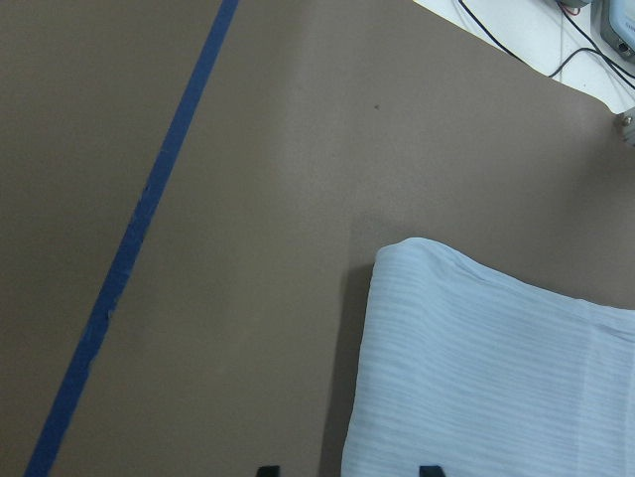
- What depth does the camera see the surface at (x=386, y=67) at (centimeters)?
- 35.2 centimeters.
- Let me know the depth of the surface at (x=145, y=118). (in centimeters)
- 26.9 centimeters.
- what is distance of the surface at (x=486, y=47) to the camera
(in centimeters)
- 40.3 centimeters.
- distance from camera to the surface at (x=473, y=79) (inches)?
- 15.2 inches.
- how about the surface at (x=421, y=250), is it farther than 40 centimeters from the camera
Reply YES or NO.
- NO.
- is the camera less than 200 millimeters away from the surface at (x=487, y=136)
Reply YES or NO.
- NO.
